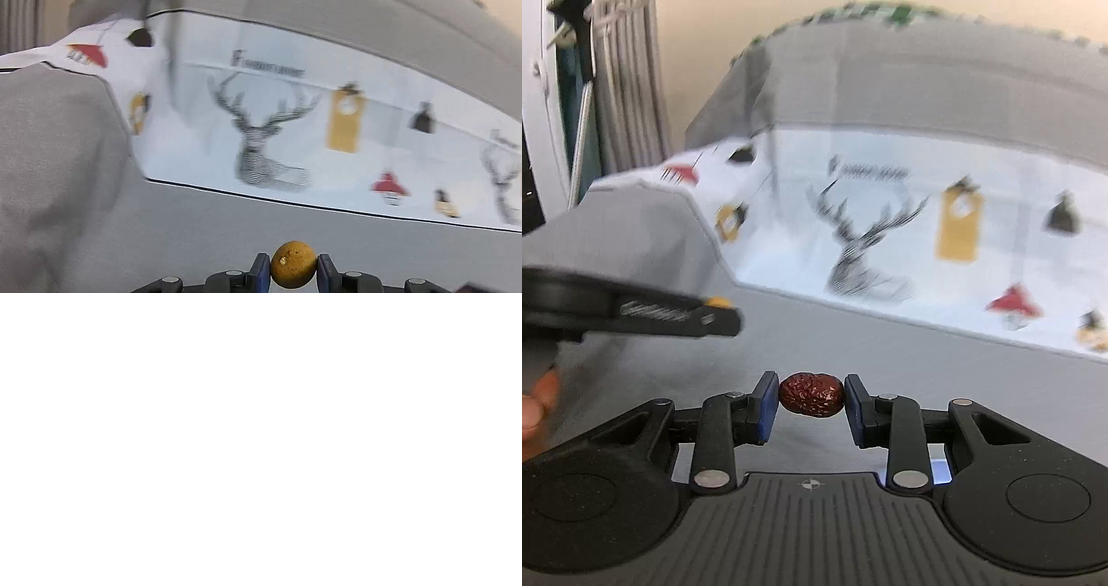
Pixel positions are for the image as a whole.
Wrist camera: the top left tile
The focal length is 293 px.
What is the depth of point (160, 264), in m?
0.287
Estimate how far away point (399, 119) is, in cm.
53.6
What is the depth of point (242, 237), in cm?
35.6
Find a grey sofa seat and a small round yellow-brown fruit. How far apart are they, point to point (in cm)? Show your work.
Grey sofa seat: at (185, 225), depth ≈ 34.2 cm
Small round yellow-brown fruit: at (293, 264), depth ≈ 14.0 cm
Difference in the image plane ≈ 13.4 cm
Depth difference = 34.2 - 14.0 = 20.2 cm
Distance = √(difference in the image plane² + depth difference²) = √(13.4² + 20.2²) = 24.2 cm
